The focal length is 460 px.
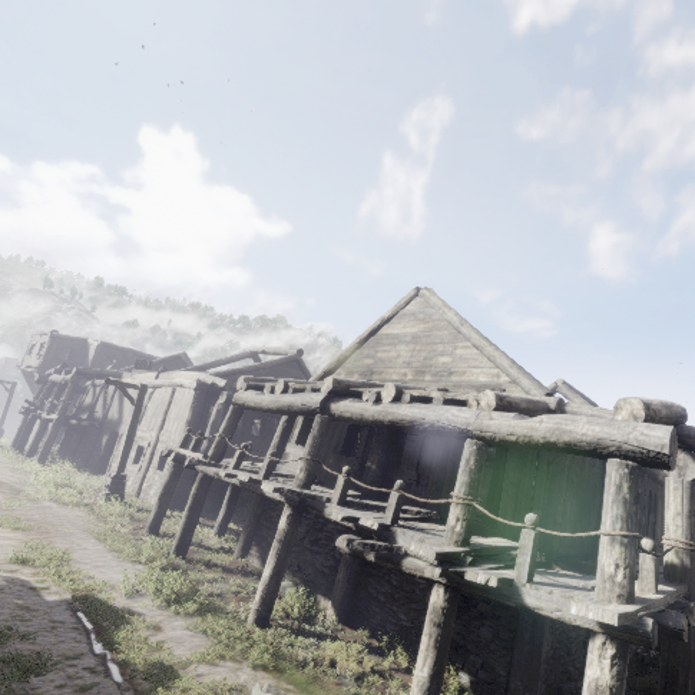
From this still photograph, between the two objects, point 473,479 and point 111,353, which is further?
point 111,353

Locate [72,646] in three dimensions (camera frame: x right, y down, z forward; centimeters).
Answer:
(-422, 466, 704)

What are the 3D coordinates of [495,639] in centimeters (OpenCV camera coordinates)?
(275, 546, 784)

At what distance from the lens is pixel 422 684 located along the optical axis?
6274 mm

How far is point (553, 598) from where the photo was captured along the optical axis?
5422 millimetres

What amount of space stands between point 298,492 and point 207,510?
11949 millimetres

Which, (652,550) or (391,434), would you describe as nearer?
(652,550)

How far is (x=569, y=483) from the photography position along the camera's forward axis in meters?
8.74

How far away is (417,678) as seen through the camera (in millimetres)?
6349

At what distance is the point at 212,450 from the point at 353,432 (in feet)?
13.8

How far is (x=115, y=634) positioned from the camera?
7.66 meters

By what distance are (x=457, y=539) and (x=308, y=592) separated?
6.44 meters

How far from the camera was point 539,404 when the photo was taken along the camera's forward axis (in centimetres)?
881

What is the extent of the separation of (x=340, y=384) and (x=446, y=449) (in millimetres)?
2935

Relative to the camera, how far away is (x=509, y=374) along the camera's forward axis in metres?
10.1

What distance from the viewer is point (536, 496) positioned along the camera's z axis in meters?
8.29

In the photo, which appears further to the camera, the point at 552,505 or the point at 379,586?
the point at 379,586

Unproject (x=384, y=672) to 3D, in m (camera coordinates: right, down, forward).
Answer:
(0.72, 6.26, 8.19)

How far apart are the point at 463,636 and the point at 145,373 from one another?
22.0 m

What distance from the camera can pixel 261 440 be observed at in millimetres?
22589

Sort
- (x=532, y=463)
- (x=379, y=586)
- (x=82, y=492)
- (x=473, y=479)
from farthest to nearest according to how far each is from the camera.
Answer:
(x=82, y=492) > (x=379, y=586) > (x=532, y=463) > (x=473, y=479)

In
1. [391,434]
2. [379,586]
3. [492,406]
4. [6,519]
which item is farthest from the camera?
[6,519]

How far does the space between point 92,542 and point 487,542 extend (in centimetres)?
1037
